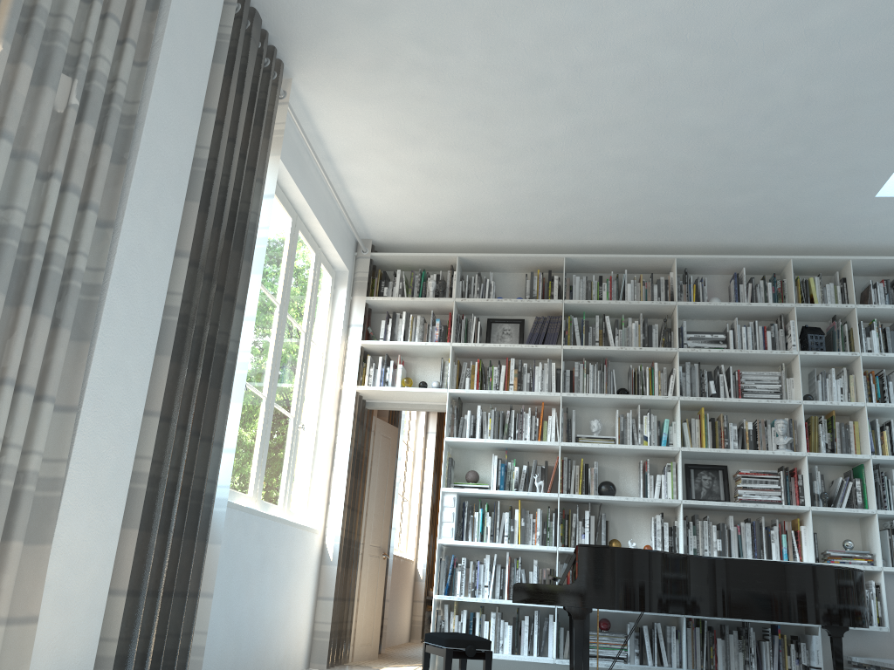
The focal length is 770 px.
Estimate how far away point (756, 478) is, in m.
5.518
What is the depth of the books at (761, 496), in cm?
548.7
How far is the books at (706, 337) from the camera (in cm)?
589.2
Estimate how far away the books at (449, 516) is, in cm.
566.9
